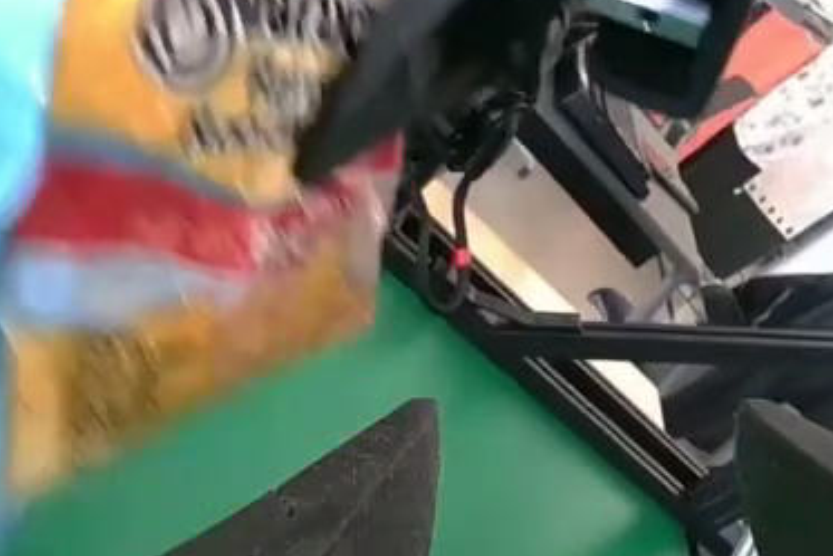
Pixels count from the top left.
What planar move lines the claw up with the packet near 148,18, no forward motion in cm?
7.4 left, then 5.9 up
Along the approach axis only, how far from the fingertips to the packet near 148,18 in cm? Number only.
3.4
